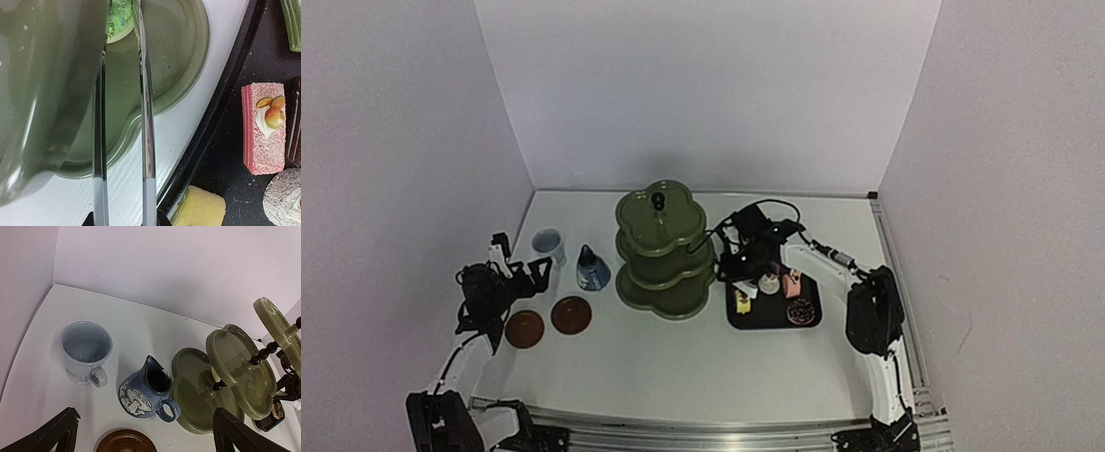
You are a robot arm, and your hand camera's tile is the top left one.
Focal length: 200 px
[request] Which way should the end effector shift to line up with the black tray located at (224, 154), left or right?
[reply] right
[request] Is the bottom tier located at (172, 50) less than 77 millimetres from the gripper's fingertips?
[reply] no
[request] how far forward must the claw go to be level with the black tray located at (224, 154)
[millimetres] Roughly is fine.
[reply] about 66 millimetres
